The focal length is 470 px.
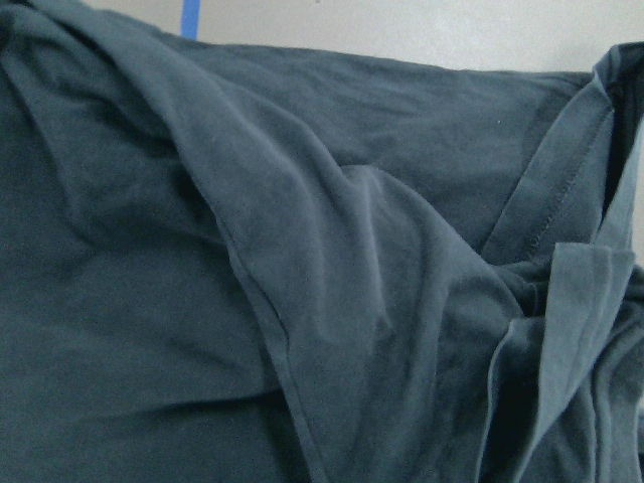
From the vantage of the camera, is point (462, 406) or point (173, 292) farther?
point (173, 292)

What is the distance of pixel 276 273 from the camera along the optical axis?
0.583 ft

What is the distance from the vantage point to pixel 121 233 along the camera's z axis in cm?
20.3

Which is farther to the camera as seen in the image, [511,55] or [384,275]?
[511,55]

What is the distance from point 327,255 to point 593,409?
0.400ft

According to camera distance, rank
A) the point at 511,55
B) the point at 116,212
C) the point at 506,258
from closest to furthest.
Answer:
1. the point at 116,212
2. the point at 506,258
3. the point at 511,55

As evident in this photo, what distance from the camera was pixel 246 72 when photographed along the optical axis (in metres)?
0.246

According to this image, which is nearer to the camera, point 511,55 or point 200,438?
point 200,438

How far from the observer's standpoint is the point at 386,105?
23.8cm

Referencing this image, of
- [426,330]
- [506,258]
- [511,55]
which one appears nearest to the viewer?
[426,330]

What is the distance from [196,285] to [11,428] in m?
0.088

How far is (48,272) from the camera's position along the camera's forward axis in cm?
21.1

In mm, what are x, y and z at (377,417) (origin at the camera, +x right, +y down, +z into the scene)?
(20, 64, 167)

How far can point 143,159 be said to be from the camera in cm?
19.1

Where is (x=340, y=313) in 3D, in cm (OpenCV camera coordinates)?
(0.6, 2.7, 17.0)

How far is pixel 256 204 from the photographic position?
0.590ft

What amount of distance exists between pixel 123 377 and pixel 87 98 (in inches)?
4.71

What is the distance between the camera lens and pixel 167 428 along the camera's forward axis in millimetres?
188

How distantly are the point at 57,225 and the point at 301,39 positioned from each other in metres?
0.162

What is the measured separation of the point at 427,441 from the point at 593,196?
0.137 meters

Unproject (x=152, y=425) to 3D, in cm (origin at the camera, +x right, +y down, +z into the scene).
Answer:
(-6.9, 7.4, 18.7)

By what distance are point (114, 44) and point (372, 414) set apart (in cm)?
17.9

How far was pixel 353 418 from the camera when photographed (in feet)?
0.547
